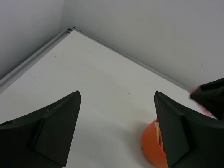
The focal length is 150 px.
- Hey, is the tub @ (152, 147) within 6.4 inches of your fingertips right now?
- No
